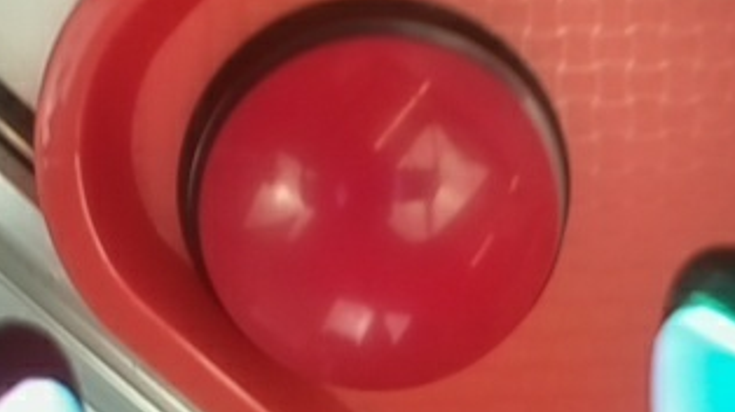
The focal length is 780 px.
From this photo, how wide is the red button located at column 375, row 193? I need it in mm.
71 millimeters, roughly.
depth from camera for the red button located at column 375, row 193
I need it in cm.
Roughly 13.9 centimeters.
